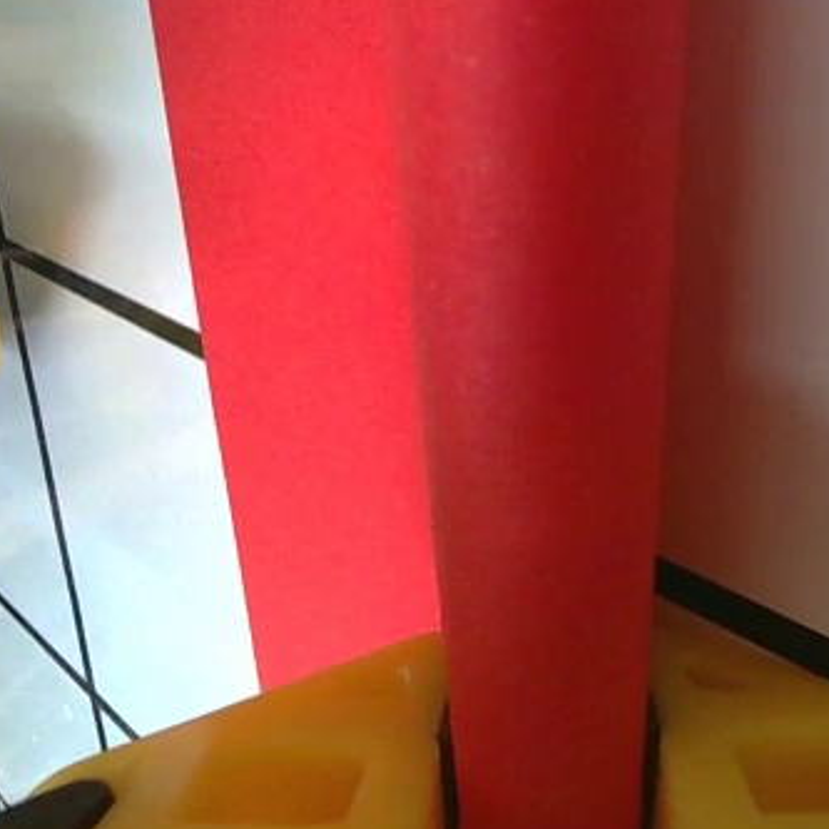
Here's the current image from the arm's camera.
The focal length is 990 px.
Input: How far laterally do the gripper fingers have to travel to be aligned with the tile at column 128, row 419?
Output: The TCP must translate sideways to align with the tile at column 128, row 419, by 6.6 cm left.
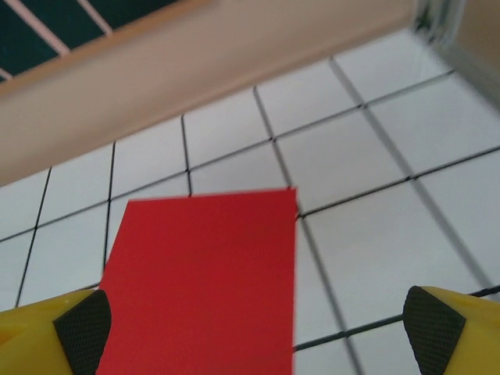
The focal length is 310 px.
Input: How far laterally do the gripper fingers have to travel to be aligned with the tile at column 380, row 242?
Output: The TCP must translate sideways to align with the tile at column 380, row 242, by 10.1 cm right.
